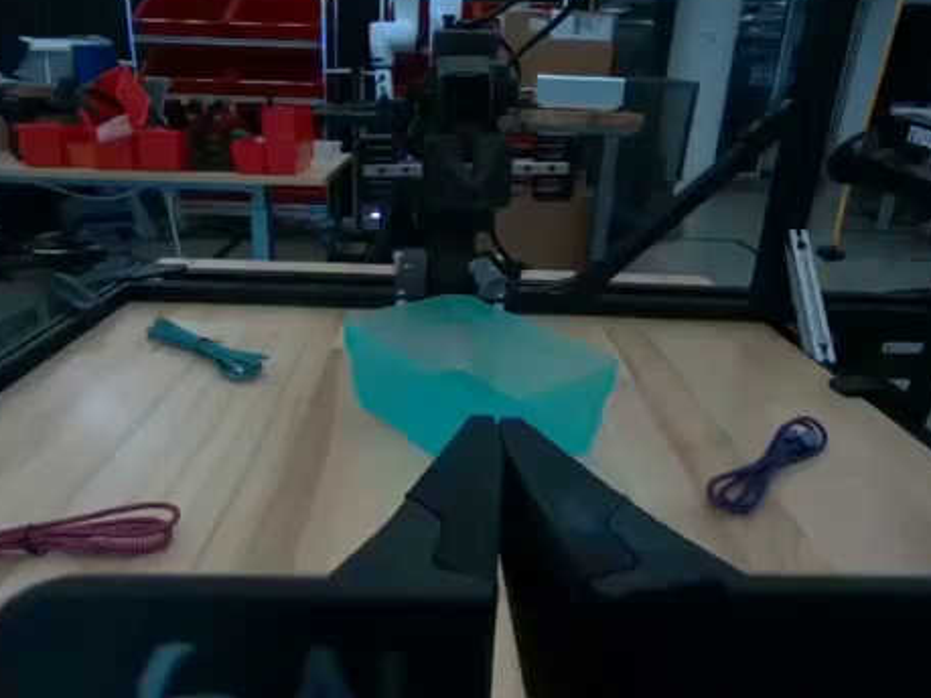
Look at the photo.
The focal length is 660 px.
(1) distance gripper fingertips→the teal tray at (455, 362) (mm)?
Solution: 351
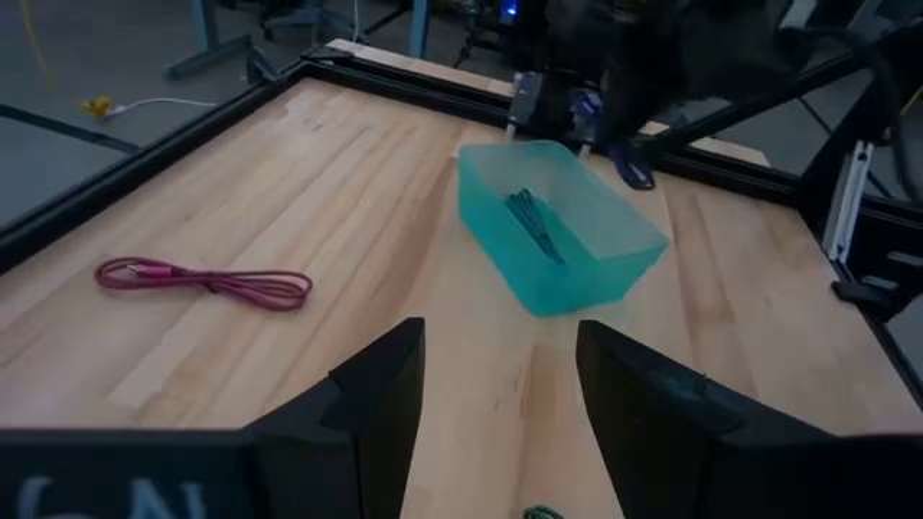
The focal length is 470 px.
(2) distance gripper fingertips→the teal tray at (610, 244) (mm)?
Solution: 374
